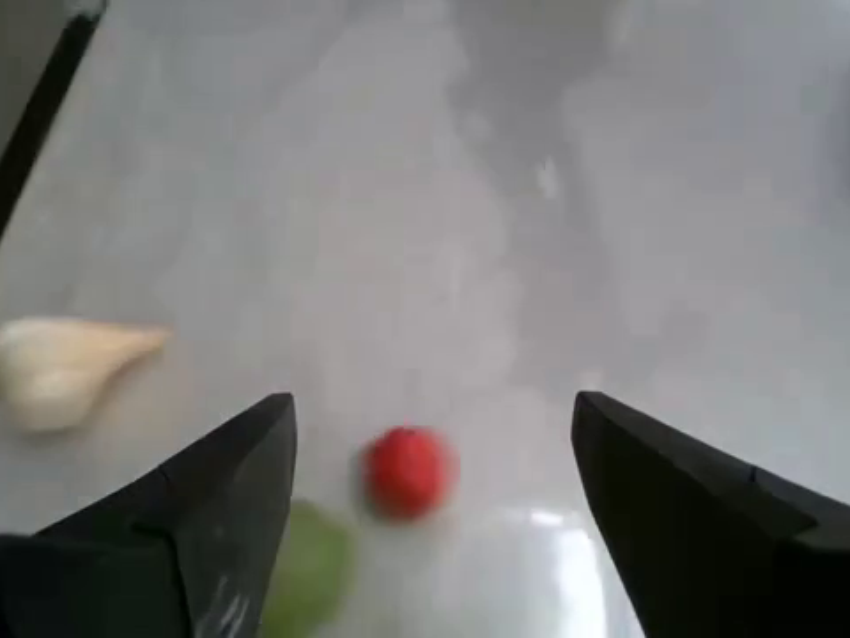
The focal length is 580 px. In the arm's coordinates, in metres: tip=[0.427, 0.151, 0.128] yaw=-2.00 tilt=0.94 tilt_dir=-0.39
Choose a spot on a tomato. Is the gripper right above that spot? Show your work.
Tomato: pixel (409, 468)
Spot straight below the gripper: (428, 556)
Gap right in the picture ≈ -0.005 m
Gap up in the picture ≈ 0.024 m
Picture right, in the arm's axes = (cos(yaw), sin(yaw)) = (cos(-2.00), sin(-2.00)) = (-0.416, -0.909)
Picture up, in the arm's axes = (-sin(yaw), cos(yaw)) = (0.909, -0.416)
Move = gap right · picture right + gap up · picture up = -0.005 · (-0.416, -0.909) + 0.024 · (0.909, -0.416) = (0.024, -0.005) m
New position = tip + move = (0.427, 0.151) + (0.024, -0.005) = (0.451, 0.146) m
Distance to move = √(0.024² + (-0.005)²) = 0.025 m
Lined up (within 0.02 m)? 0.025 ≥ 0.02, so no
